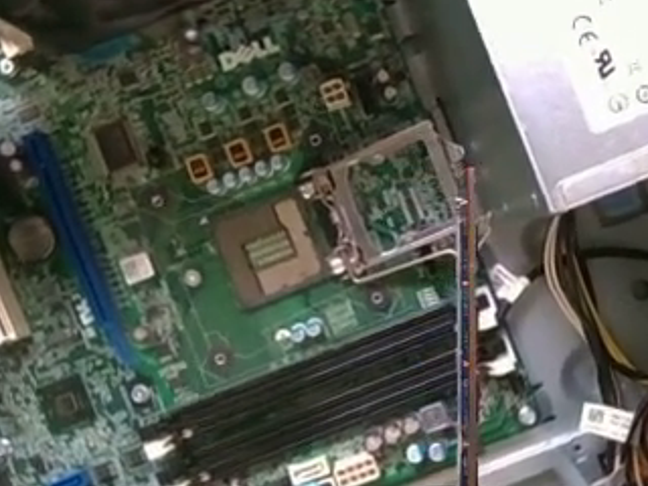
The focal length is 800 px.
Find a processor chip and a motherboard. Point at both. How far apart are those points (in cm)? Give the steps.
Processor chip: at (262, 239), depth ~ 35.4 cm
Motherboard: at (173, 237), depth ~ 35.5 cm
Offset across the image ~ 4.0 cm
Depth offset = 35.5 - 35.4 = 0.1 cm
Straight-line distance = sqrt(offset across the image**2 + depth offset**2) = sqrt(4.0**2 + 0.1**2) = 4.0 cm
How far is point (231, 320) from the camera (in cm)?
35.6
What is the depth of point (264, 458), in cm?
35.3
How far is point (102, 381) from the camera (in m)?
0.36
